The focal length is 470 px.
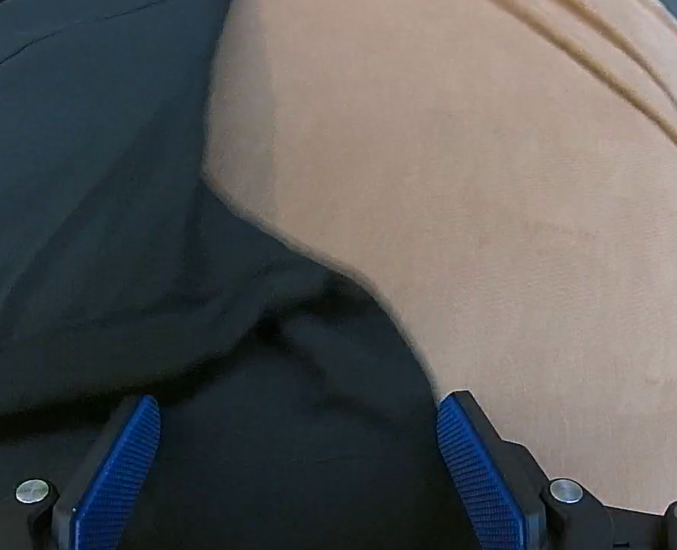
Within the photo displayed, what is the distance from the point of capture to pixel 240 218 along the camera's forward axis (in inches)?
5.84

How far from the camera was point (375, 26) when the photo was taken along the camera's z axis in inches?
8.63

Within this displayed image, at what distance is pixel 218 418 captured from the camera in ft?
0.371

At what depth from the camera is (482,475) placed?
84mm

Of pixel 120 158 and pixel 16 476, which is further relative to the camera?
pixel 120 158

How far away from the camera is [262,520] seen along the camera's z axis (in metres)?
0.100

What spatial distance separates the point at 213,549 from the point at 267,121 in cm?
14.6

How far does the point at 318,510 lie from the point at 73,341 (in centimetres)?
7.6

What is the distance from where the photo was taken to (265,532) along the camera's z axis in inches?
3.88

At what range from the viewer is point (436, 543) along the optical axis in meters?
0.105

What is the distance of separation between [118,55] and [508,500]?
0.653ft

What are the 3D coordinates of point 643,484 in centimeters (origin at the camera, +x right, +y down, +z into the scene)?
(10.2, 6.7, 12.4)

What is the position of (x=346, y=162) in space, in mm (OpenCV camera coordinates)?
(3, -40, 168)

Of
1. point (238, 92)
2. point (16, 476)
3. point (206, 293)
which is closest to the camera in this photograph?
point (16, 476)

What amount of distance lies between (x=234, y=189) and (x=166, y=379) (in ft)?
0.236

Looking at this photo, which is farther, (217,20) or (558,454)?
(217,20)

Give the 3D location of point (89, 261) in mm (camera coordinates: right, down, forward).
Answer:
(-71, -4, 124)

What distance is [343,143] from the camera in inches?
6.81

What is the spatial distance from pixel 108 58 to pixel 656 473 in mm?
257

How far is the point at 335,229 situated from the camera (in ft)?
0.506

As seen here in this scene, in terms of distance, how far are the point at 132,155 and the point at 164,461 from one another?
0.322 feet

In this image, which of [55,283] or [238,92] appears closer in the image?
[55,283]

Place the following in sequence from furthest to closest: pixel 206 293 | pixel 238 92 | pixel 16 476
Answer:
pixel 238 92 → pixel 206 293 → pixel 16 476
